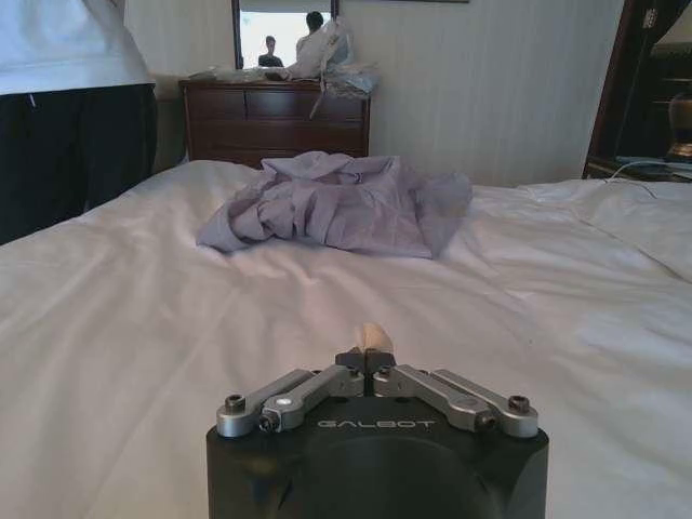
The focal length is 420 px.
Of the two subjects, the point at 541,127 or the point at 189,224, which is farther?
the point at 541,127

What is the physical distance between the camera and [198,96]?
2546 millimetres

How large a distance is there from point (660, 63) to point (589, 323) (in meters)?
2.902

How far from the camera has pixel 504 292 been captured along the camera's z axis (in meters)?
0.564

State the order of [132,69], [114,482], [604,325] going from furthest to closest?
1. [132,69]
2. [604,325]
3. [114,482]

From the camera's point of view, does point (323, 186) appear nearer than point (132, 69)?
Yes

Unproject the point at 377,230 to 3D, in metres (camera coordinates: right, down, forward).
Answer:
(0.060, -0.051, 0.689)

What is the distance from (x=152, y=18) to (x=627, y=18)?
118.44 inches

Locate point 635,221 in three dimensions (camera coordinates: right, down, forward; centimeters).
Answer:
(56.2, -7.9, 80.1)

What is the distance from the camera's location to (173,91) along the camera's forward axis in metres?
2.513

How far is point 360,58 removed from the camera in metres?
2.848

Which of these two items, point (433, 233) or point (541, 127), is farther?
point (541, 127)

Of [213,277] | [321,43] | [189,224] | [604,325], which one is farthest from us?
[321,43]

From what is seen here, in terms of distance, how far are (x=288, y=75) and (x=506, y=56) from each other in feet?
4.764

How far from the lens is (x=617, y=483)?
283 mm

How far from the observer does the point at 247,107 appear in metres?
2.560

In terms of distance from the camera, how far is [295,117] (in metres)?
2.561

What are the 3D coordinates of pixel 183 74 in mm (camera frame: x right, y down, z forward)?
(-1083, -1298, 2897)

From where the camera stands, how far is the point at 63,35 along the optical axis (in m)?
0.887

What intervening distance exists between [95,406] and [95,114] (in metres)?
0.916

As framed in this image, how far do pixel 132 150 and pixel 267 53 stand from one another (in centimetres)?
207.5

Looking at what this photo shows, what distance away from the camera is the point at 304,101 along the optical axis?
2520 millimetres

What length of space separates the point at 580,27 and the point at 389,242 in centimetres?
289.1
